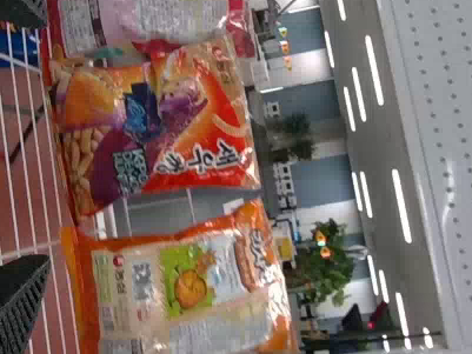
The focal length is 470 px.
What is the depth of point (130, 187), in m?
0.445
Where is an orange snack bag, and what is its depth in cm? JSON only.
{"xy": [172, 304], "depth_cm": 43.0}
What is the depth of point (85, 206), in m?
0.449
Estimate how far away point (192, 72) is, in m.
0.473
